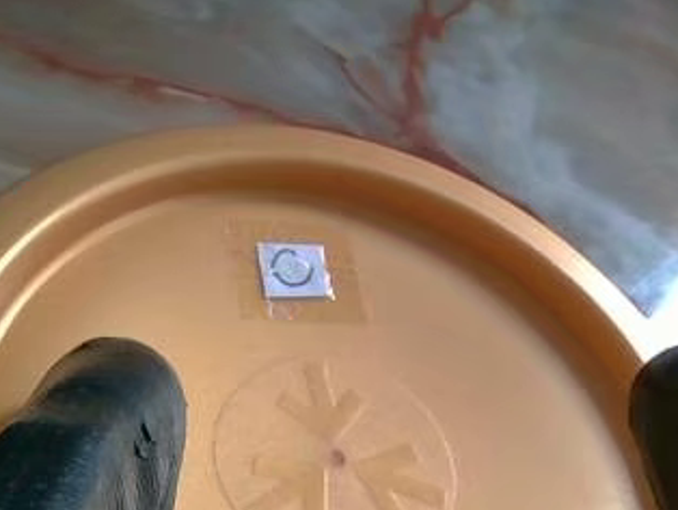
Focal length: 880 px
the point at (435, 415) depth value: 12.9 cm
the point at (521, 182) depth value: 28.2 cm
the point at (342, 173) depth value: 15.1 cm
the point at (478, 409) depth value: 13.2 cm
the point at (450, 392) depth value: 13.3 cm
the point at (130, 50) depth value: 26.6 cm
